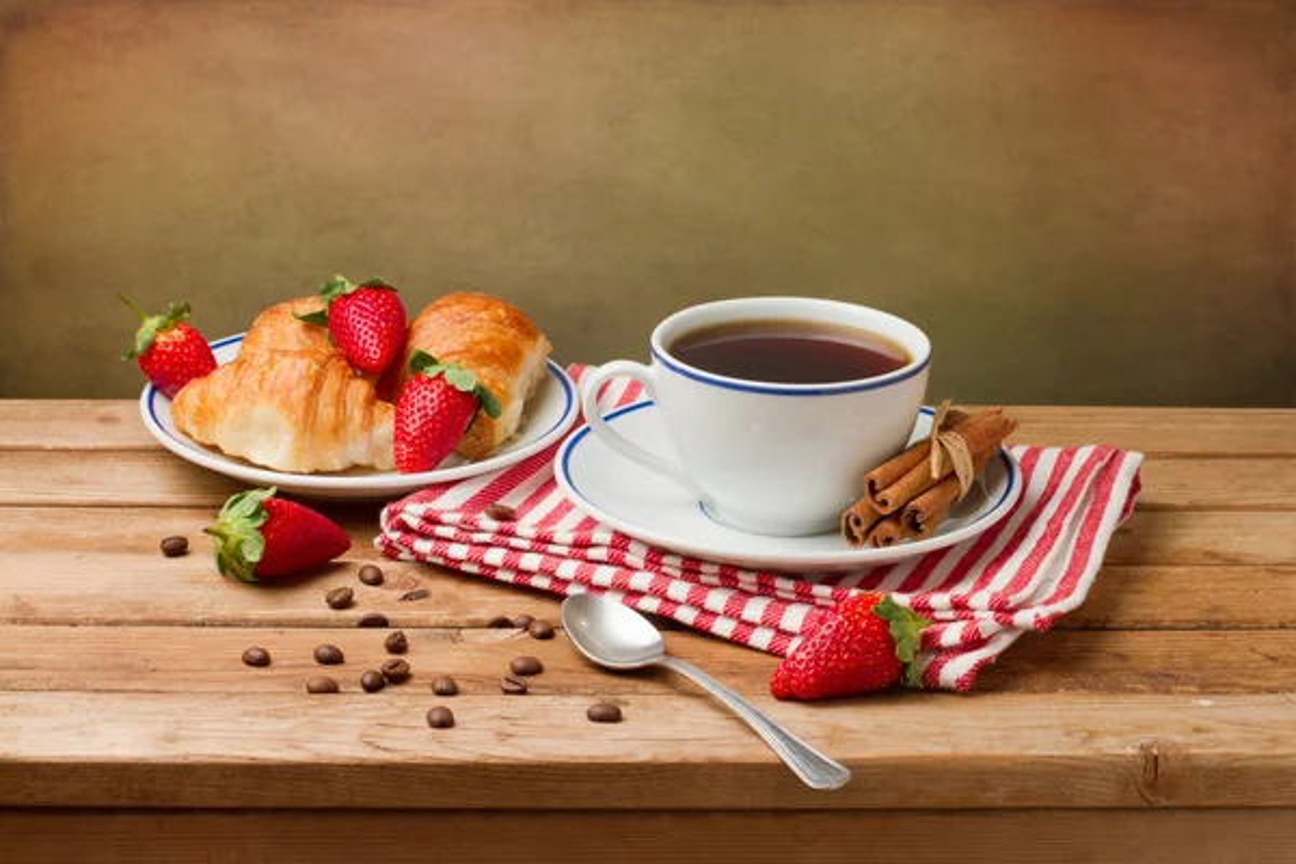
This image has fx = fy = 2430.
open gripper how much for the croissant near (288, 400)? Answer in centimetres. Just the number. 7.4
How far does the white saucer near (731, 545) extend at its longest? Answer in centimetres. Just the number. 15.2
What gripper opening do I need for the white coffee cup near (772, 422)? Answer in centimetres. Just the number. 10.7
